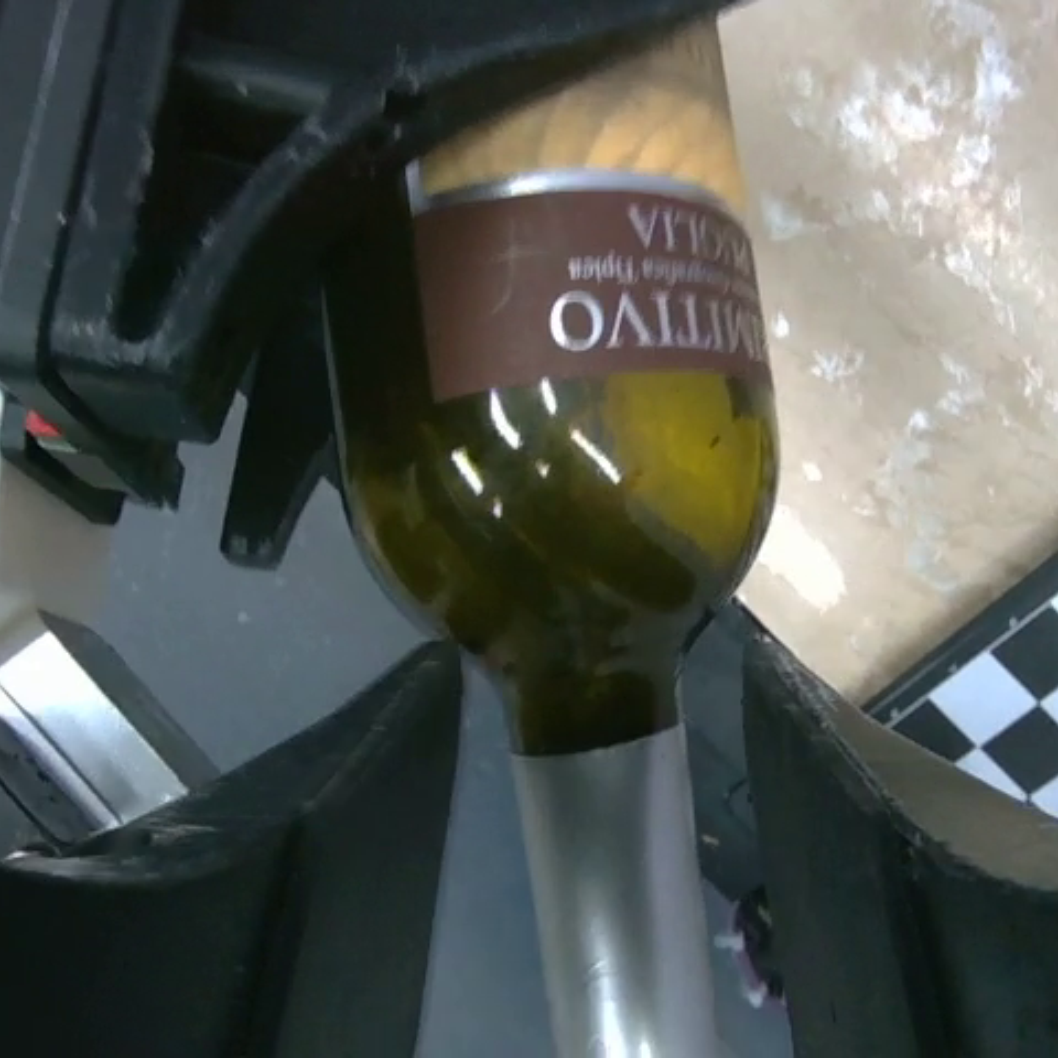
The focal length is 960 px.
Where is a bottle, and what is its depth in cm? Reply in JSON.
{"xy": [541, 296], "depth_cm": 13.1}
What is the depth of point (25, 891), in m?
0.038
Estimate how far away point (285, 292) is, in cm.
11.3
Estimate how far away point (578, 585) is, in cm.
13.8
